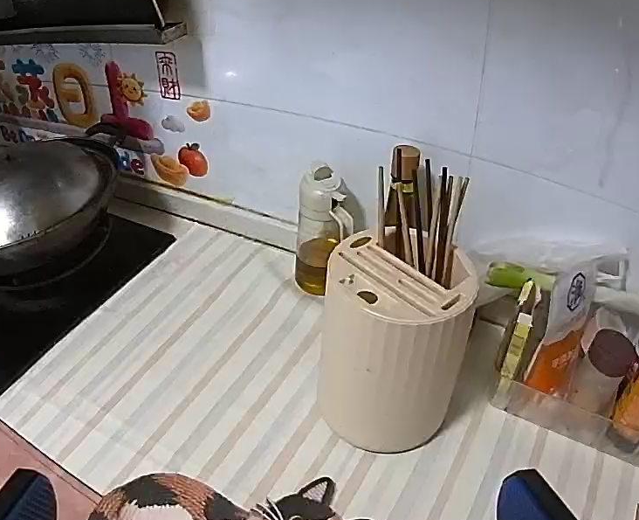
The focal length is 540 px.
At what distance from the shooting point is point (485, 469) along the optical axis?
555mm

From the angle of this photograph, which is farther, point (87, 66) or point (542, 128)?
point (87, 66)

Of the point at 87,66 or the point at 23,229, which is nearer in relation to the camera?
the point at 23,229

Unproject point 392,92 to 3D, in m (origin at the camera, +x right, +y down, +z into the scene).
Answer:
(0.092, -0.208, 0.639)

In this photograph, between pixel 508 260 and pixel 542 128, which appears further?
pixel 508 260

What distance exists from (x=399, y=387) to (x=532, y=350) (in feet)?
0.600

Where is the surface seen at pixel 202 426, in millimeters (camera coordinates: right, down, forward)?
(-136, 193, 595)

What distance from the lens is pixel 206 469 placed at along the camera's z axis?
0.548 meters

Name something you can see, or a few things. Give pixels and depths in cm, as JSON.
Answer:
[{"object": "black cooktop", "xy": [26, 304], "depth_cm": 74.5}, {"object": "wok", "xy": [17, 217], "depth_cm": 68.4}, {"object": "cream ribbed utensil holder", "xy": [397, 348], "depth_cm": 46.9}, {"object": "oil bottle", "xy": [319, 230], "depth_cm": 71.8}]

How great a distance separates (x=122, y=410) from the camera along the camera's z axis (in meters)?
0.607

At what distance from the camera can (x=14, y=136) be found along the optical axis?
109.2cm

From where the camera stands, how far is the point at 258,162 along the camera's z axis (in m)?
0.807

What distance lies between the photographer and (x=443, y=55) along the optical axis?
57.8 centimetres

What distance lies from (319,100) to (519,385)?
1.443ft

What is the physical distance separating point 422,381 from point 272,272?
37.2 centimetres

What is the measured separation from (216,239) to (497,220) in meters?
0.454

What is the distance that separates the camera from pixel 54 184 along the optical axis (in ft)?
2.420

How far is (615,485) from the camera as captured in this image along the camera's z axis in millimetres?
529
